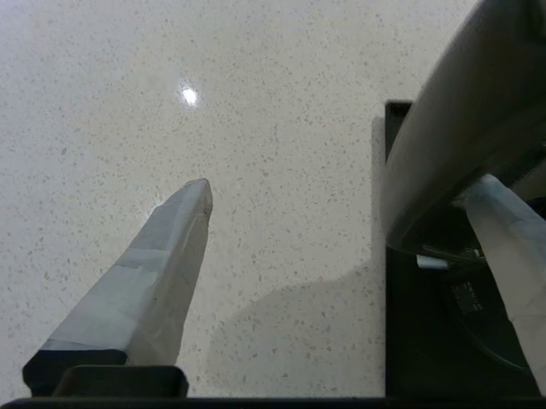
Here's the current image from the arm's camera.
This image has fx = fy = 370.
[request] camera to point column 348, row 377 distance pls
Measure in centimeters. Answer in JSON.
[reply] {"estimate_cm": 25.6}
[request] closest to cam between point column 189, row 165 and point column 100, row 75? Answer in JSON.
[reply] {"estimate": "point column 189, row 165"}
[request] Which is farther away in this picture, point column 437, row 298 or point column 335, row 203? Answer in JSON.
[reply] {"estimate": "point column 335, row 203"}
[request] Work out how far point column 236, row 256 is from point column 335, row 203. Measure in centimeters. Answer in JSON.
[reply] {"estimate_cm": 9.1}
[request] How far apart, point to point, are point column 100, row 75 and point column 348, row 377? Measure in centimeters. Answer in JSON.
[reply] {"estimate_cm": 35.8}
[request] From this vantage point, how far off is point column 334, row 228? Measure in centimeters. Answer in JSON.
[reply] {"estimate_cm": 29.5}
